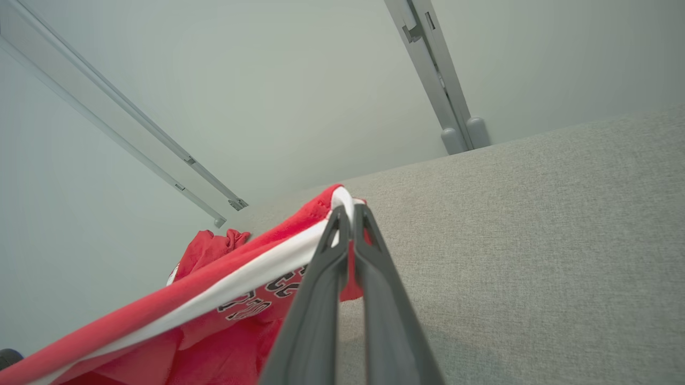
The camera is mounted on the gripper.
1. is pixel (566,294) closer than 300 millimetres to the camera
Yes.
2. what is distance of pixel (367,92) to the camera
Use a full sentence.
From the lens, pixel (367,92) is about 597 millimetres away.
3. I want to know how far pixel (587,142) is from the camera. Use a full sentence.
Seen from the camera, pixel (587,142) lies at a depth of 259 millimetres.
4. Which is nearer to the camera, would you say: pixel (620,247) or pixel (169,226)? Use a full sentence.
Pixel (620,247) and pixel (169,226) differ in depth, and the closer of them is pixel (620,247).
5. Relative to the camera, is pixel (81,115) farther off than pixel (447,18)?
Yes.
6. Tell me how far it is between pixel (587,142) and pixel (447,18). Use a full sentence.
The actual distance between pixel (587,142) and pixel (447,18) is close to 327 millimetres.
